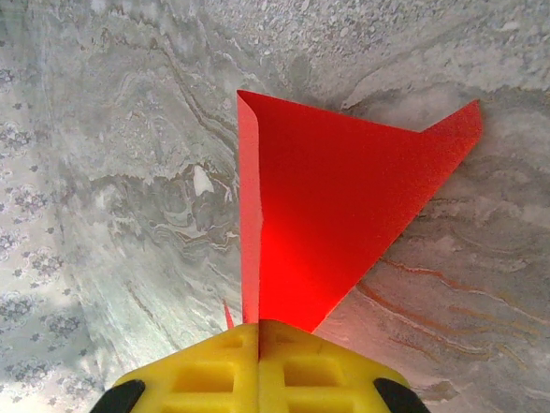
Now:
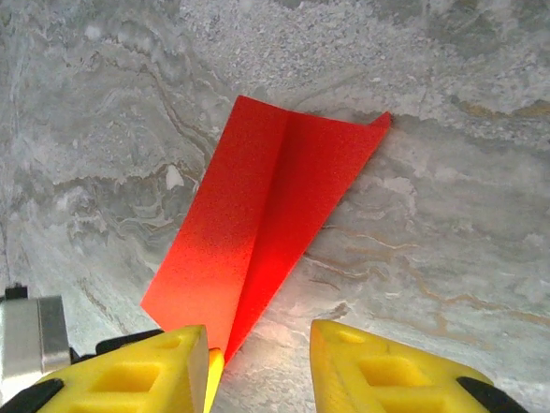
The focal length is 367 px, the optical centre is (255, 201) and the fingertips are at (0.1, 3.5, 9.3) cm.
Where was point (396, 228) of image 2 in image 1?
[547, 290]
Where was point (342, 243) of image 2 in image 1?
[443, 297]
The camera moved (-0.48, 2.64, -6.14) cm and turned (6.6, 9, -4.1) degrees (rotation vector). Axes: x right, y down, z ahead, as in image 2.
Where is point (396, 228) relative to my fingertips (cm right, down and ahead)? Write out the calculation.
Same point in image 1: (547, 290)
Lens distortion: small
Without the rotation = (547, 290) rotated by (-6.6, -9, 4.1) degrees = (463, 342)
Parallax in y = 342 - 228 = 114 px
Pixels from centre = 342 - 201 = 141 px
Depth = (focal length · move down - pixels from centre · move ahead) / parallax = (367 · 2.64 - 141 · (-6.14)) / 114 = (968.88 - (-865.74)) / 114 = 1834.62 / 114 = 16.1 cm
Right of the camera = (x - centre x) · depth / focal length = (396 - 255) · 16.1 / 367 = 6.2 cm
Down from the camera = (y - centre y) · depth / focal length = (228 - 201) · 16.1 / 367 = 1.2 cm
Offset = (right, down, depth) - fingertips = (6.2, 1.2, 16.1) - (0.1, 3.5, 9.3) = (6.1, -2.3, 6.8) cm
Between the fingers? no
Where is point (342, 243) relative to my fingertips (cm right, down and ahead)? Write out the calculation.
Same point in image 1: (443, 297)
Lens distortion: small
Without the rotation = (443, 297) rotated by (-6.6, -9, 4.1) degrees = (372, 347)
Parallax in y = 347 - 243 = 104 px
Pixels from centre = 347 - 201 = 146 px
Depth = (focal length · move down - pixels from centre · move ahead) / parallax = (367 · 2.64 - 146 · (-6.14)) / 104 = (968.88 - (-896.44)) / 104 = 1865.32 / 104 = 17.9 cm
Right of the camera = (x - centre x) · depth / focal length = (342 - 255) · 17.9 / 367 = 4.2 cm
Down from the camera = (y - centre y) · depth / focal length = (243 - 201) · 17.9 / 367 = 2.0 cm
Offset = (right, down, depth) - fingertips = (4.2, 2.0, 17.9) - (0.1, 3.5, 9.3) = (4.1, -1.5, 8.6) cm
Between the fingers? no
